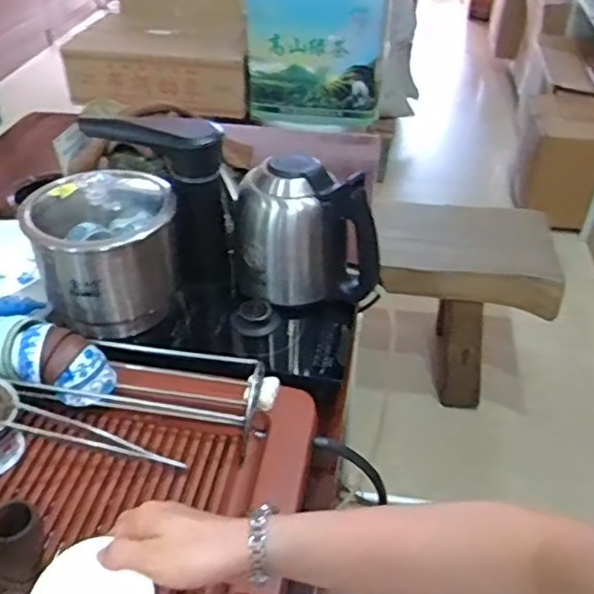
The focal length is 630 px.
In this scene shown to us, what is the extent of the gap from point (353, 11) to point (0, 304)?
140.7 centimetres

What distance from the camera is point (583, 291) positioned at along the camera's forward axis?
6.494 ft

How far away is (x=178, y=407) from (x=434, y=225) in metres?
1.14

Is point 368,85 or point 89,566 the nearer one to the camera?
point 89,566

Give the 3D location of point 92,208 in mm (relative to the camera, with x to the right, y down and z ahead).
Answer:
(-226, -98, 692)

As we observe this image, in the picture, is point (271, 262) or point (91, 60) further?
point (91, 60)

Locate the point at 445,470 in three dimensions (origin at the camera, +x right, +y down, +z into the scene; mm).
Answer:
(368, 429, 1552)

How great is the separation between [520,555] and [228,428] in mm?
316

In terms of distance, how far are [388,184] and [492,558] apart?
241.6 centimetres

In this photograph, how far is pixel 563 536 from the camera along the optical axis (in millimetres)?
427

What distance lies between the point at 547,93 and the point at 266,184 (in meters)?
2.01

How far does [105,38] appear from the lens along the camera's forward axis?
7.029 feet

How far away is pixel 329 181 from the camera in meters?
0.73

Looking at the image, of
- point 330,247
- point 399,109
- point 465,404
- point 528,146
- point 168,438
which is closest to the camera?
point 168,438

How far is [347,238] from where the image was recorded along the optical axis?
2.392 ft

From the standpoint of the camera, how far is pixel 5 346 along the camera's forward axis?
62.7 cm

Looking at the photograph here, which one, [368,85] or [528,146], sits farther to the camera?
[528,146]

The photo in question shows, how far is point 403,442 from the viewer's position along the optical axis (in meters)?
1.58

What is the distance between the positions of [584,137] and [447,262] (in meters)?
1.16

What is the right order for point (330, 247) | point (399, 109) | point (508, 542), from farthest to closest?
point (399, 109) > point (330, 247) > point (508, 542)

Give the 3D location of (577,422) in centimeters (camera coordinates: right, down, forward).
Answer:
(71.7, 31.9, 160.2)

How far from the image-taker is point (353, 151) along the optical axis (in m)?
1.22

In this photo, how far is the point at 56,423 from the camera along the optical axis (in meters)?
0.61
